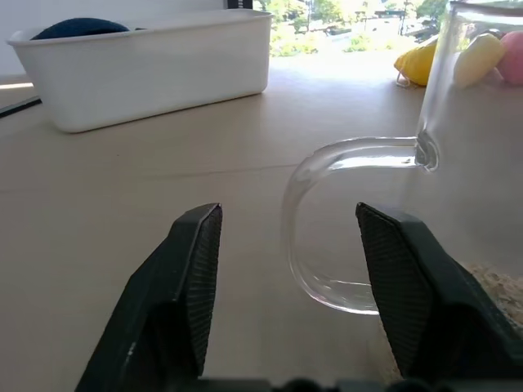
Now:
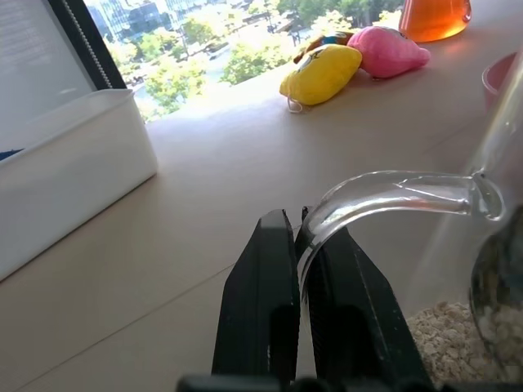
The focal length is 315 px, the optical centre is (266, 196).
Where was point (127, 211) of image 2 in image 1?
[228, 111]
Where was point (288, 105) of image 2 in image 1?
[397, 79]
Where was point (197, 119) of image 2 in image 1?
[307, 68]
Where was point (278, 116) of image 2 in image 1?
[384, 84]
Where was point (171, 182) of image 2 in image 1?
[271, 102]
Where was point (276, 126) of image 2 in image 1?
[380, 90]
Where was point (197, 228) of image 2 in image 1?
[285, 135]
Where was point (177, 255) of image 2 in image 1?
[263, 146]
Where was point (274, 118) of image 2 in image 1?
[381, 84]
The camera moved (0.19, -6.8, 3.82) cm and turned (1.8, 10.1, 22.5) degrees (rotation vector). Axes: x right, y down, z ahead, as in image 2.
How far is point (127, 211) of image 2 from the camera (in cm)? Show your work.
In image 1: (228, 111)
Lens distortion: small
Corrected for the turn = (228, 111) rotated by (-1.8, -10.1, -22.5) degrees = (142, 150)
Disparity in y = 150 - 211 = -61 px
Pixels from centre = 150 - 196 = -46 px
Depth = (focal length * move down - pixels from centre * move ahead) / disparity = (315 * (-6.8) - (-46) * 3.82) / (-61) = (-2142 - (-175.72)) / (-61) = -1966.28 / (-61) = 32.2 cm
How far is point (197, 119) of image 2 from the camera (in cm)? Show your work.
In image 1: (307, 68)
Lens distortion: small
Corrected for the turn = (307, 68) rotated by (-1.8, -10.1, -22.5) degrees = (203, 83)
Disparity in y = 83 - 119 = -36 px
Pixels from centre = 83 - 196 = -113 px
Depth = (focal length * move down - pixels from centre * move ahead) / disparity = (315 * (-6.8) - (-113) * 3.82) / (-36) = (-2142 - (-431.66)) / (-36) = -1710.34 / (-36) = 47.5 cm
